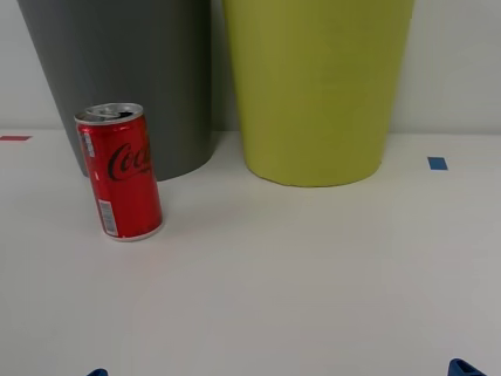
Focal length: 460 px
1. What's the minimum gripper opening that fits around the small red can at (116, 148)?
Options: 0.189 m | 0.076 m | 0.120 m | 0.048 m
0.048 m
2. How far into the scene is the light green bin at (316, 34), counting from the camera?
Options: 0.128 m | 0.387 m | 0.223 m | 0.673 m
0.387 m
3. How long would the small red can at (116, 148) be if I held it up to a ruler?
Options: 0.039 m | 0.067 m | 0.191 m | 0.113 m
0.113 m
